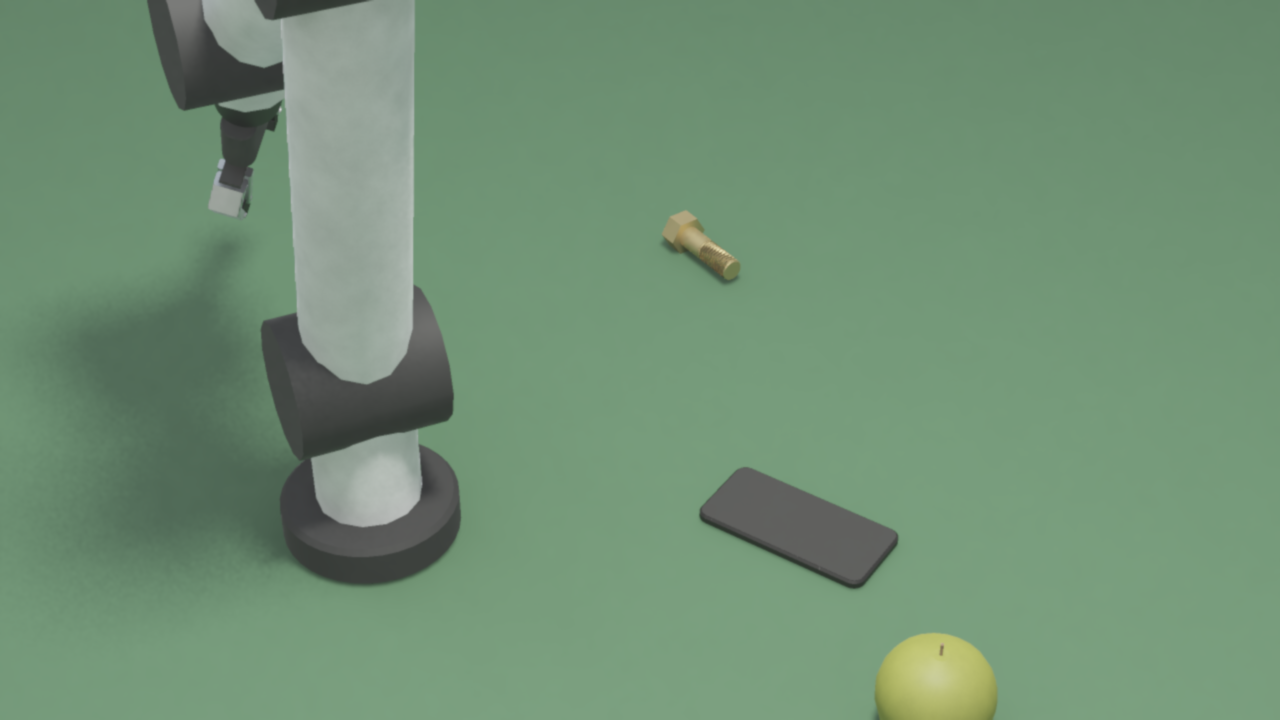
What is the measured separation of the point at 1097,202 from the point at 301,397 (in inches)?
33.32

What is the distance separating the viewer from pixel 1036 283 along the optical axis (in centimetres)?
183.1

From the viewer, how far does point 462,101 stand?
2069 millimetres

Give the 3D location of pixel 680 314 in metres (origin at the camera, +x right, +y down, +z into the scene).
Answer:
(0.035, -0.039, 1.795)

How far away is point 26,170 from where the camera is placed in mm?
1969

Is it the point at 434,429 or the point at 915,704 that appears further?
the point at 434,429

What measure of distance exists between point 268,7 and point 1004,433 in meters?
0.756

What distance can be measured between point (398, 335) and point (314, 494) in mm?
194

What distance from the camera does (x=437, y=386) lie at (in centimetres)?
146.5

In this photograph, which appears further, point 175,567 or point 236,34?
point 175,567

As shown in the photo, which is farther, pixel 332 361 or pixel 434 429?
pixel 434 429

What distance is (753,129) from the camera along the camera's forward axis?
2.029m

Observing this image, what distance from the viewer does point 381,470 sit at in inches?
59.17

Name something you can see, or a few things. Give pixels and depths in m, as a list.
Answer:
- phone [799,527]: 1.572 m

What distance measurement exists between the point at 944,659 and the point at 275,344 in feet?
1.663

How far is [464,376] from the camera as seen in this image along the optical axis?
1.727m

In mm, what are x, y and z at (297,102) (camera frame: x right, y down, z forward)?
(-208, -156, 1258)

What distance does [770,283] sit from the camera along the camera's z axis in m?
1.830
